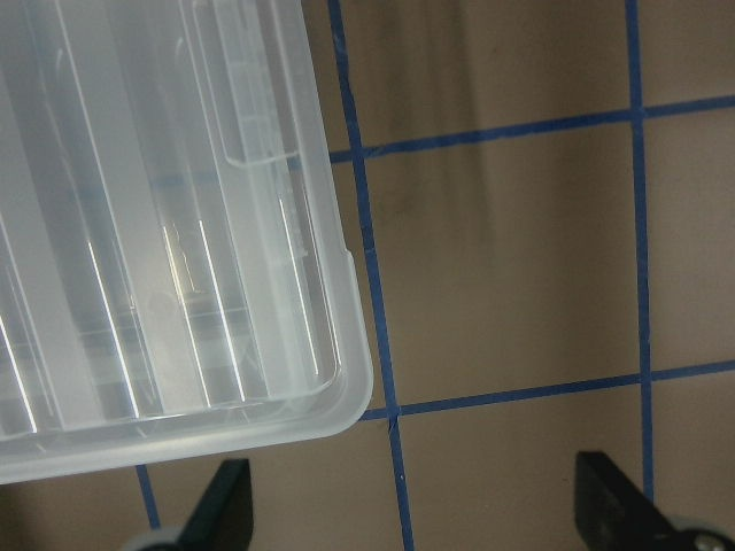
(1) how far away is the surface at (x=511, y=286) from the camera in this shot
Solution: about 48.3 cm
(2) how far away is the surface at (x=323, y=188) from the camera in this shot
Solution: about 30.0 cm
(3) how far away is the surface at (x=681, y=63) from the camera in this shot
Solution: about 44.3 cm
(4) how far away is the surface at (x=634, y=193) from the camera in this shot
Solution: about 46.5 cm
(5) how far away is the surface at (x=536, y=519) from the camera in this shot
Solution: about 53.3 cm
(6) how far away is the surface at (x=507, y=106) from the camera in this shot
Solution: about 45.0 cm
